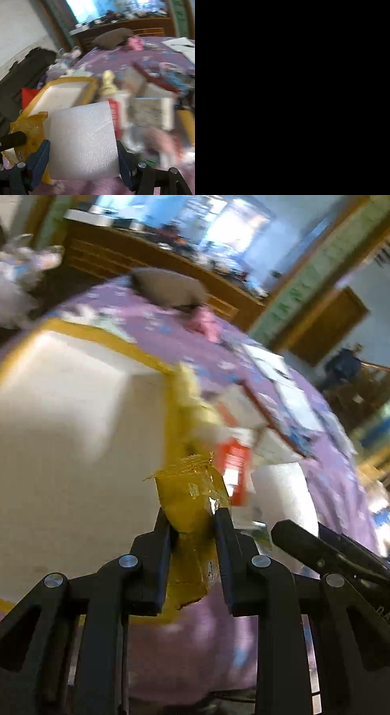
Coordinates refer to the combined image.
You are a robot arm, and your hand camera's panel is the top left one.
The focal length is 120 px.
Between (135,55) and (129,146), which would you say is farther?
(135,55)

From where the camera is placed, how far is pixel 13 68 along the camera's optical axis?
1.100 metres

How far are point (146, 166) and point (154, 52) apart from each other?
50.3cm

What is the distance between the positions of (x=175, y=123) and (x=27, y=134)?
265 millimetres

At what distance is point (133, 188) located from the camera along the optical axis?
0.192ft

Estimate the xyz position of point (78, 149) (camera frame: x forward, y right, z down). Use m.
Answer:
(0.095, -0.016, 0.045)

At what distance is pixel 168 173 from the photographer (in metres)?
0.062

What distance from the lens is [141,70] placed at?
0.865ft

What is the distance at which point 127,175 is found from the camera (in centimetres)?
7.0

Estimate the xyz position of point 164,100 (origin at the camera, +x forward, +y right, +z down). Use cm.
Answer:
(16.5, 10.8, 0.1)

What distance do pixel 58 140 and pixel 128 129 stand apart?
5.35 inches

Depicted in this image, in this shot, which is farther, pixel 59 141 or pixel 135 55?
pixel 135 55

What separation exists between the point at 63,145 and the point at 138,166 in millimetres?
69

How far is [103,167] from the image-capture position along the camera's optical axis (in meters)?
0.086

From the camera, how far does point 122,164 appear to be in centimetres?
8.3

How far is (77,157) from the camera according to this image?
9.1 cm

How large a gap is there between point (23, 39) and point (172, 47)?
5.453ft

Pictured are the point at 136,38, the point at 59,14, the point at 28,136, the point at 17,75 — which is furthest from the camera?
the point at 59,14

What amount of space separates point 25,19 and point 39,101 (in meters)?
1.664

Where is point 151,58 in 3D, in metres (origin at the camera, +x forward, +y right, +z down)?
(0.413, 0.217, -0.158)

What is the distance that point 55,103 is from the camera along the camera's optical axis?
35.6 cm

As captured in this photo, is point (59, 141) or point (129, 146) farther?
point (129, 146)

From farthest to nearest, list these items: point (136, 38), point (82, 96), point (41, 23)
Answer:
point (41, 23) > point (136, 38) > point (82, 96)
